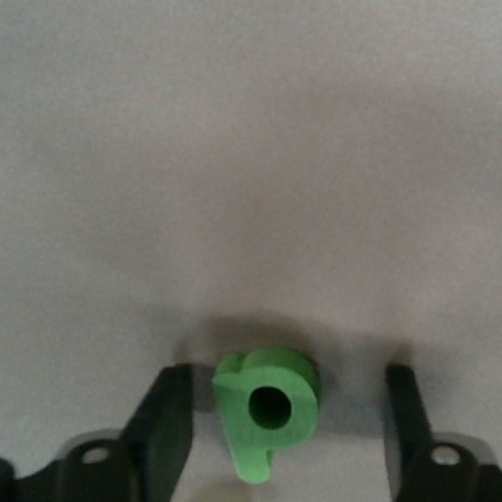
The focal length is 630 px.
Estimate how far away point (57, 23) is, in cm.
13.3
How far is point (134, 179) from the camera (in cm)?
14.2
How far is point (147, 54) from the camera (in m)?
0.134
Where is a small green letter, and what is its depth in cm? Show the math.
Position in the image: (265, 389)
Endpoints: (223, 421), (316, 408)
Span in pixels = √((316 − 223)² + (421 − 408)²) = 94 px
Physical span ≈ 2.3 cm
Depth = focal length × physical span ÷ span in pixels = 630 × 2.3 ÷ 94 = 15.4 cm
